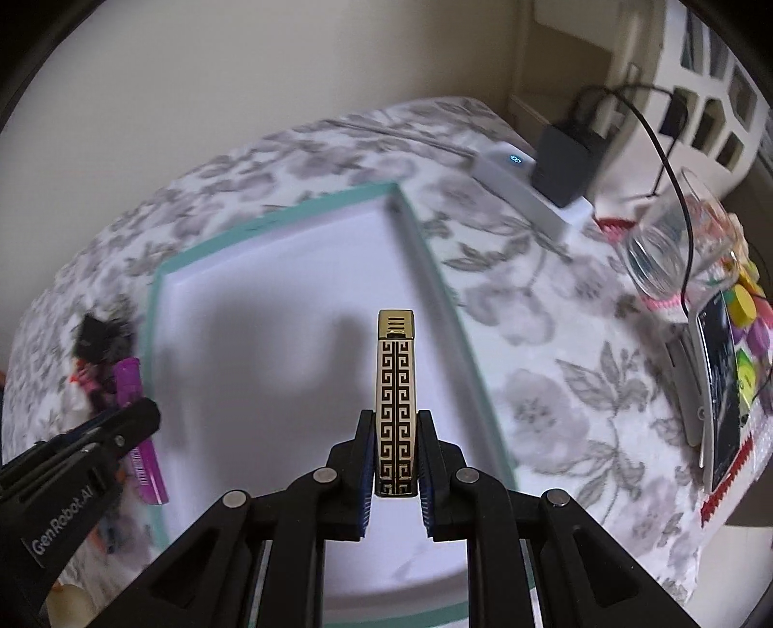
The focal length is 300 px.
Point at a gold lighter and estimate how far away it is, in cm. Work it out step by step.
Pixel: (395, 378)
Edge pixels: (375, 403), (415, 403)
Apparent size = 415 − 375 = 40 px
True size ≈ 1.5 cm
Distance = focal length × true size ÷ apparent size = 300 × 1.5 ÷ 40 = 11.2 cm
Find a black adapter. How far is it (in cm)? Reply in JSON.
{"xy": [570, 151], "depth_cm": 14.8}
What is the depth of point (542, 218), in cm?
21.3
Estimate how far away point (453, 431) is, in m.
0.166
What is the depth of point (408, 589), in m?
0.130
